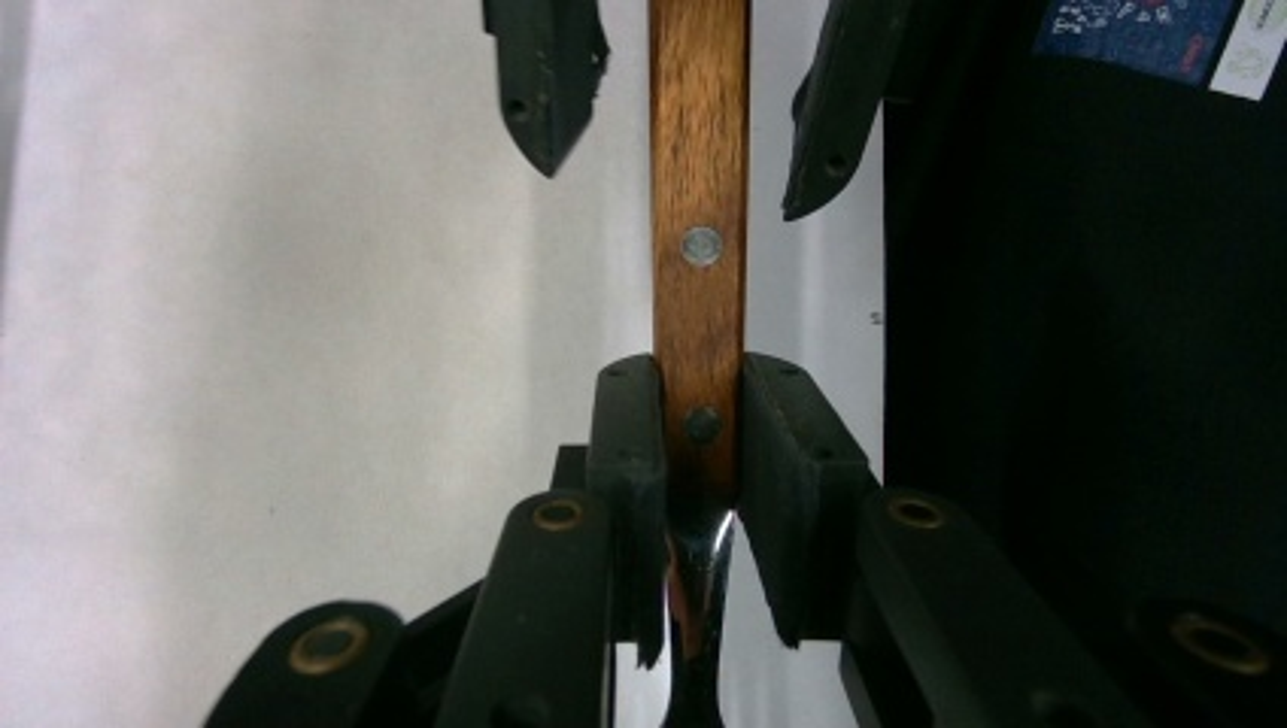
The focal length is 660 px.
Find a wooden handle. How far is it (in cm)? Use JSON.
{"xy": [684, 177], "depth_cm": 8.4}
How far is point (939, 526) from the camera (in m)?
0.062
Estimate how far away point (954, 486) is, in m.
0.177
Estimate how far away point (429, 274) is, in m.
0.160
